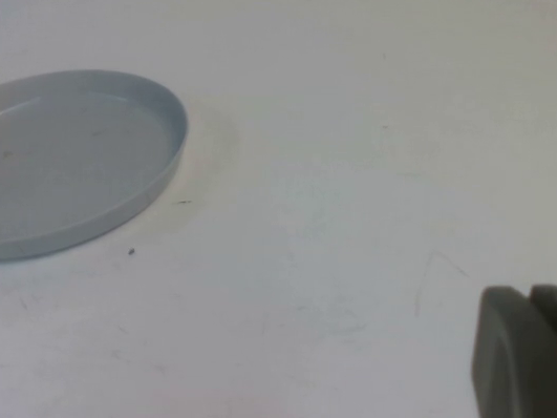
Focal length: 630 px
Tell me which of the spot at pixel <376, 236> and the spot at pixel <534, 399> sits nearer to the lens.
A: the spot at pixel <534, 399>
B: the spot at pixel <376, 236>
A: the spot at pixel <534, 399>
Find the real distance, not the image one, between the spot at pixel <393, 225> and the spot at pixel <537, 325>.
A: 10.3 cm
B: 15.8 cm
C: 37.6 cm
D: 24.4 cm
D: 24.4 cm
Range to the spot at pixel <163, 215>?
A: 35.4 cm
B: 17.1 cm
A: 35.4 cm
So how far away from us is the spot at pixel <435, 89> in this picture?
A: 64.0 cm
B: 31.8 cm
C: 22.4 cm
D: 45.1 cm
D: 45.1 cm
